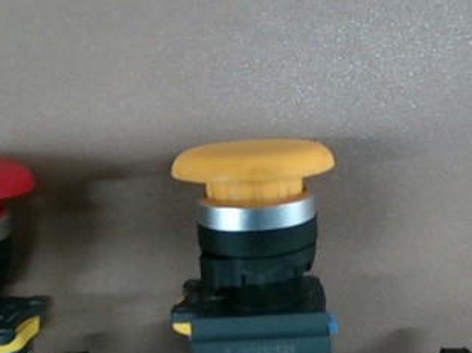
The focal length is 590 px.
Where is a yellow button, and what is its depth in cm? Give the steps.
Position in the image: (245, 171)
Opposite edges: (172, 171), (322, 171)
Size in pixels = 322 - 172 = 150 px
Real size: about 3.7 cm
Depth = focal length * real size / size in pixels = 590 * 3.7 / 150 = 14.6 cm
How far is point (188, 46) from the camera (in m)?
0.161
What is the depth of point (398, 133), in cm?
16.6
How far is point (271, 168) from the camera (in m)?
0.142
